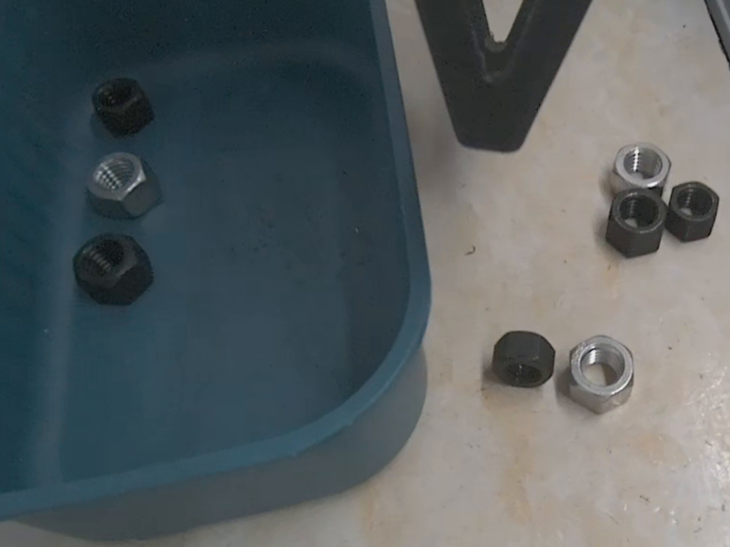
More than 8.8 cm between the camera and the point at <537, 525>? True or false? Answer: true
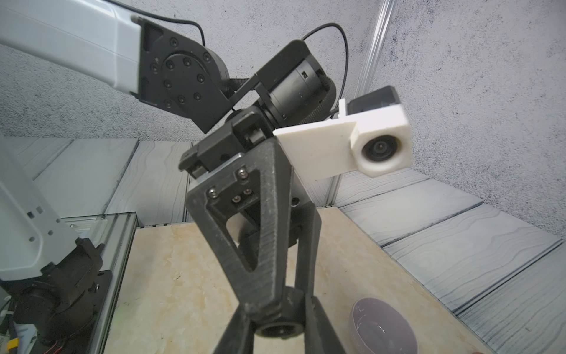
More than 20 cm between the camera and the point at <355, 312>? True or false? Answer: true
